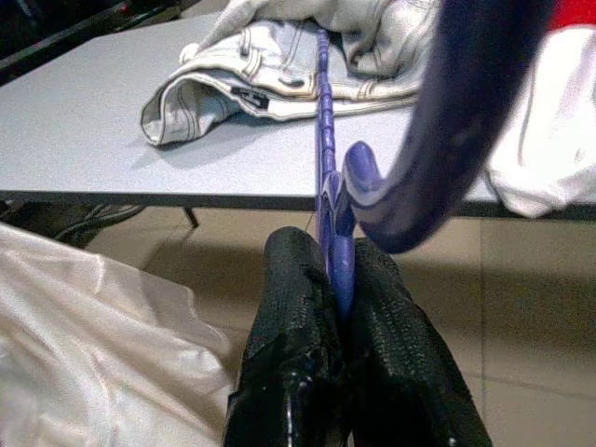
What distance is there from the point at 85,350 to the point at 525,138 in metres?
0.356

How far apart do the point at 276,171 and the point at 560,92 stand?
0.225 metres

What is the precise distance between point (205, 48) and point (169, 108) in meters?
0.078

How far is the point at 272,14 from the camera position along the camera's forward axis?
41.1 cm

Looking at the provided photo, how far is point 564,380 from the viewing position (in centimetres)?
79.6

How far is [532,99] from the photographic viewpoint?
10.87 inches

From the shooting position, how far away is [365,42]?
1.273ft

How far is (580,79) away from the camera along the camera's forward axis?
26.5 centimetres

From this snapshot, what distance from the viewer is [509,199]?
24.6cm

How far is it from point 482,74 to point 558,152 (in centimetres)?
24.6

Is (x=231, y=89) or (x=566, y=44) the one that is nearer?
(x=566, y=44)

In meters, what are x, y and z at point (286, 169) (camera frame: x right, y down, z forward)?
(-0.009, -0.045, 0.340)

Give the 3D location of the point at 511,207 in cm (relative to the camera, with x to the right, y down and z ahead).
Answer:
(14.1, -0.8, 24.5)

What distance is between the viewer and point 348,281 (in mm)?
72

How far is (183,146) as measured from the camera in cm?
41.4

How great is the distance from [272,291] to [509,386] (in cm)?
94.1

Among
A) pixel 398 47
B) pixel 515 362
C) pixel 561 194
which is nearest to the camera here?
pixel 561 194

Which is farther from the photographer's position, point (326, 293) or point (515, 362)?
point (515, 362)

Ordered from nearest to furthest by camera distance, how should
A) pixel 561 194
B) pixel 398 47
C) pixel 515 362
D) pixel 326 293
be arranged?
pixel 326 293
pixel 561 194
pixel 398 47
pixel 515 362

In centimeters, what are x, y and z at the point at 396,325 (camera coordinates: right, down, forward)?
(1.6, 1.7, 6.2)

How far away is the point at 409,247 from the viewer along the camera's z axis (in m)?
0.061

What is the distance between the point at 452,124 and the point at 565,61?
30.6 cm
